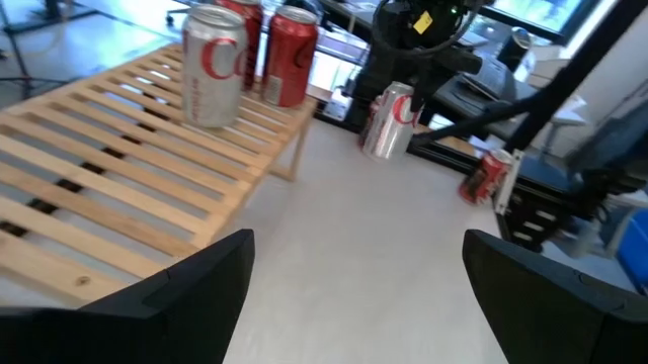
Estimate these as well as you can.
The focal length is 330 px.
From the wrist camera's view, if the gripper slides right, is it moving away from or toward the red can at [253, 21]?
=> away from
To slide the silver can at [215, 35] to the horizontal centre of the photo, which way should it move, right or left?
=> right
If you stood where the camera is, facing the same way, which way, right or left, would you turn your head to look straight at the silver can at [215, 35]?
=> left
